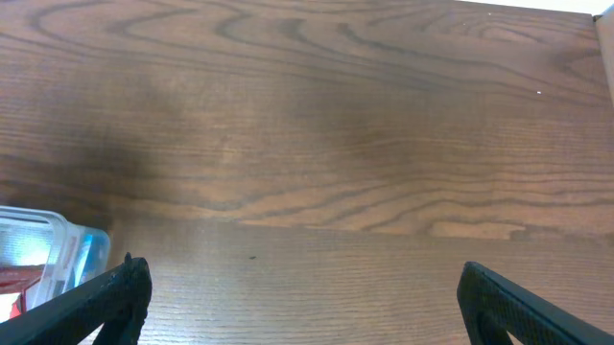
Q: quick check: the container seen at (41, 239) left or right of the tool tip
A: left
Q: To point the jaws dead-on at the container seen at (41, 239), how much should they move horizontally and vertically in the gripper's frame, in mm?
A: 251 millimeters left, 110 millimeters down
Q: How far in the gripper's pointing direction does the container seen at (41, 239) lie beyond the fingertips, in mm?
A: about 166 millimeters
